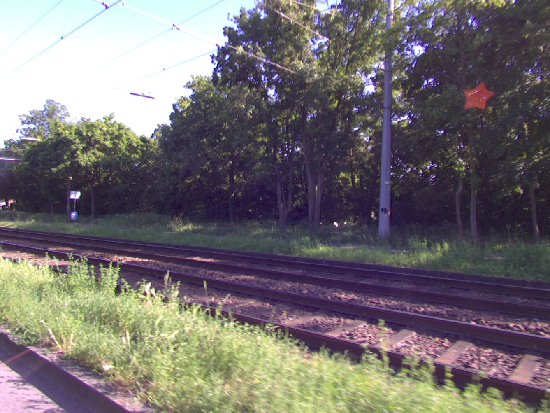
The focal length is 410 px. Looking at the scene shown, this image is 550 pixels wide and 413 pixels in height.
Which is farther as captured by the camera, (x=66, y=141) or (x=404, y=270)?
(x=66, y=141)

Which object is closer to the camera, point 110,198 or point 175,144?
point 175,144

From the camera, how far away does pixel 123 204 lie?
46.1 m

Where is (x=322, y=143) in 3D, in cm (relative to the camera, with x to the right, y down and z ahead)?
(238, -307, 2064)

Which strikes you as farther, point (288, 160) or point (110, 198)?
point (110, 198)

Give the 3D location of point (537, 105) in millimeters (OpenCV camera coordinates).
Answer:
(9005, -3374, 14177)

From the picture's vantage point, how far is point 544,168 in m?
13.9

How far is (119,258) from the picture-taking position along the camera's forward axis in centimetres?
1293

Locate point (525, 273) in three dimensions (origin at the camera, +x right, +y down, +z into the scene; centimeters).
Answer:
(494, 127, 819)

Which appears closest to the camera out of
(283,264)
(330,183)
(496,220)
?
(283,264)

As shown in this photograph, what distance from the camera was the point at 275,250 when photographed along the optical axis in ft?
40.2

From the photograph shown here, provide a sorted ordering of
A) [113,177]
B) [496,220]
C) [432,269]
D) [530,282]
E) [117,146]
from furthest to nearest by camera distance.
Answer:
[113,177]
[117,146]
[496,220]
[432,269]
[530,282]

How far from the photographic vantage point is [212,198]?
34931 millimetres

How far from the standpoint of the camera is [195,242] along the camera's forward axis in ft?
49.5

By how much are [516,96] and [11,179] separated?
66.0 meters

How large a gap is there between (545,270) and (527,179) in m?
6.93

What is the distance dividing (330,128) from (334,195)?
1047 centimetres

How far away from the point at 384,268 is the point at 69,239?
17.1m

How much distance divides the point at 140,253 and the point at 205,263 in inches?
161

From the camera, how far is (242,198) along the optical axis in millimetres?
35720

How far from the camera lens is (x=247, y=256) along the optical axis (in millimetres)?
12537

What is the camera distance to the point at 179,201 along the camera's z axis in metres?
38.7

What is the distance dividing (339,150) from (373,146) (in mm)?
6652
